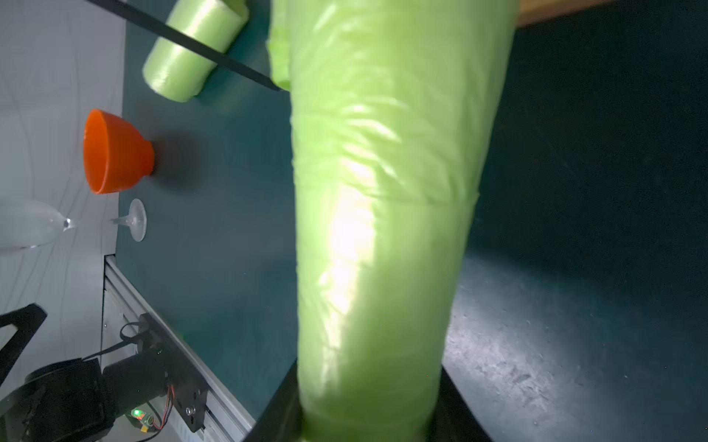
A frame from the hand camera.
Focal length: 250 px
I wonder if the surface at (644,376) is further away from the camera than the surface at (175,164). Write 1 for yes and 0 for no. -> 0
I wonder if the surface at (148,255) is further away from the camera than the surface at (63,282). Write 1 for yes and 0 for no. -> 0
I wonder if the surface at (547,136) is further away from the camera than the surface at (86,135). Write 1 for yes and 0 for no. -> 0
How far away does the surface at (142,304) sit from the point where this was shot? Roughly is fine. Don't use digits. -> forty-three centimetres
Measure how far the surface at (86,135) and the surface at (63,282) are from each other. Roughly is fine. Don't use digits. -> thirty-two centimetres
